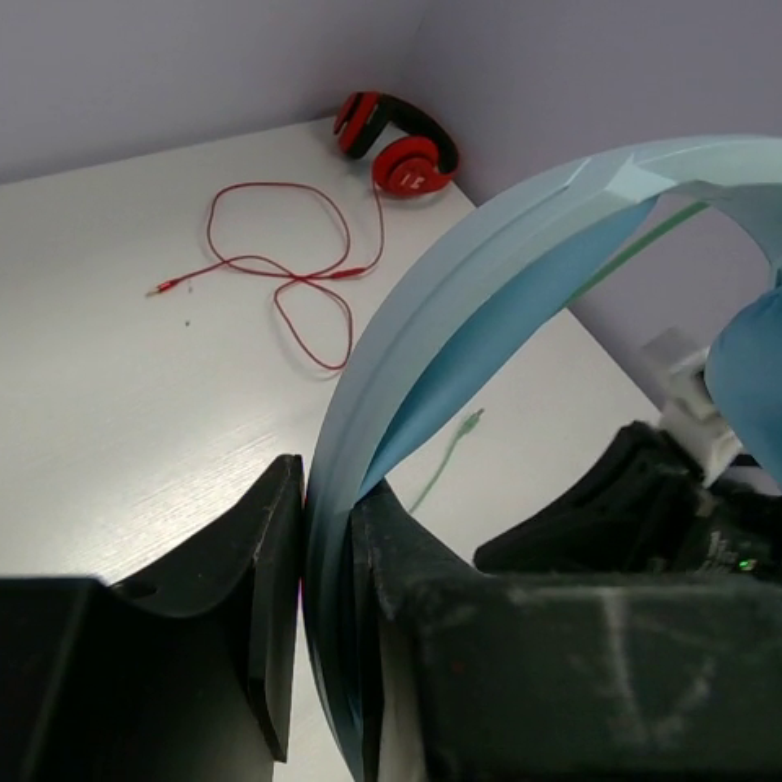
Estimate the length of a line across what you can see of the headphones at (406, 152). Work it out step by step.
Physical span: about 16.6 cm
Edge pixels: (347, 98), (443, 186)
Span in the image = sqrt((443 - 347)^2 + (186 - 98)^2) = 130 px
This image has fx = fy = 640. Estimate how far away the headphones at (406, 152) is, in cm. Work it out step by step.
Depth = focal length * physical span / span in the image = 640 * 16.6 / 130 = 81.7 cm
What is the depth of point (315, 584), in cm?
11.8
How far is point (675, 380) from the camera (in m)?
0.332
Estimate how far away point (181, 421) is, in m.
0.582
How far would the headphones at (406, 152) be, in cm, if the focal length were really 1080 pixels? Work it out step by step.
Depth = focal length * physical span / span in the image = 1080 * 16.6 / 130 = 137.9 cm
